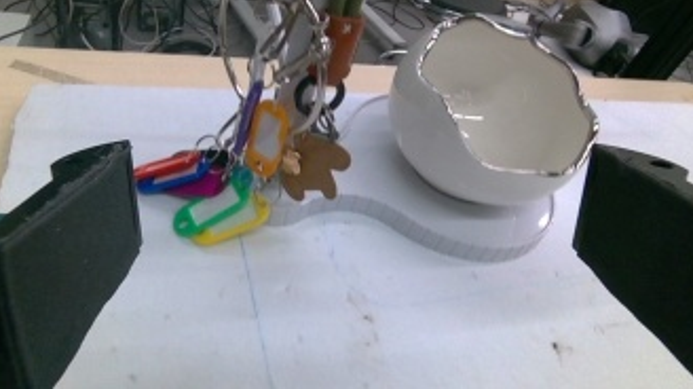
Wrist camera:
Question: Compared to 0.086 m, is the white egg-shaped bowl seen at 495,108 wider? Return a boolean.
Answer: True

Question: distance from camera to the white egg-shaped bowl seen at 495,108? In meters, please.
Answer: 0.365

